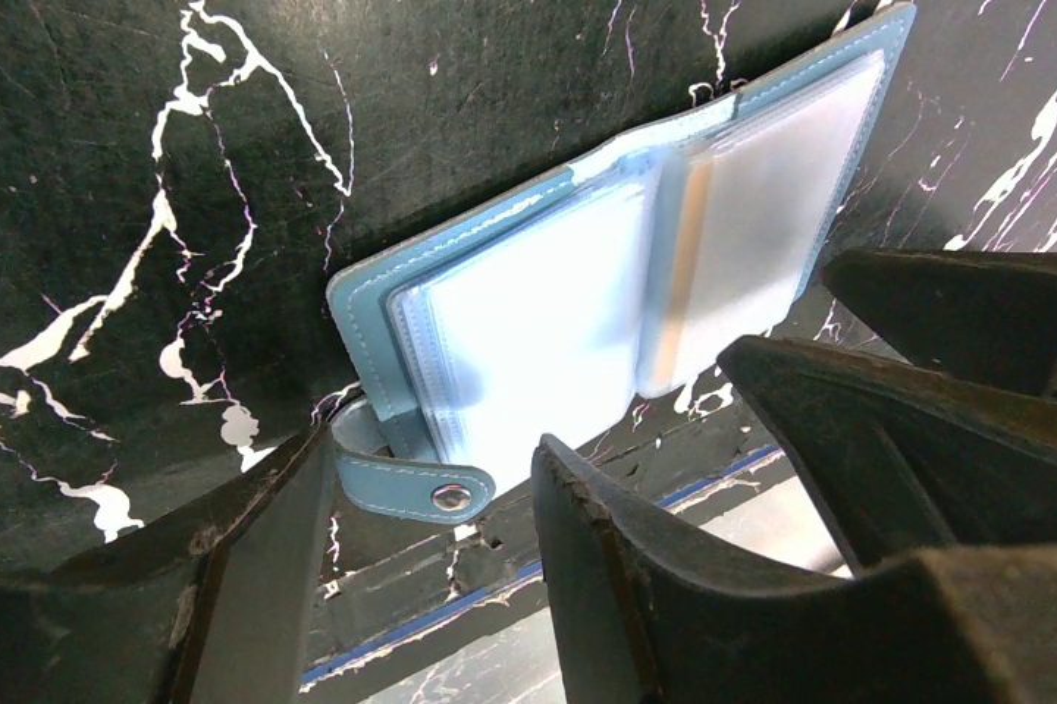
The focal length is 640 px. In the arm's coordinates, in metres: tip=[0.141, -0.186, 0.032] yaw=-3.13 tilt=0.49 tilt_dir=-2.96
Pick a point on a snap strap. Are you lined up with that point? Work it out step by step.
Snap strap: at (422, 492)
Going straight down, the gripper lands at: (416, 416)
Offset right in the image ≈ -0.004 m
Offset up in the image ≈ -0.015 m
Image right, in the arm's axes = (cos(yaw), sin(yaw)) = (cos(-3.13), sin(-3.13)) = (-1.000, -0.012)
Image up, in the arm's axes = (-sin(yaw), cos(yaw)) = (0.012, -1.000)
Move = offset right * image right + offset up * image up = -0.004 * (-1.000, -0.012) + (-0.015) * (0.012, -1.000) = (0.004, 0.015) m
Goal = tip + move = (0.141, -0.186) + (0.004, 0.015) = (0.145, -0.171) m
Distance to move = sqrt(0.004^2 + 0.015^2) = 0.016 m
Lined up (within 0.02 m)? 0.016 < 0.02, so yes
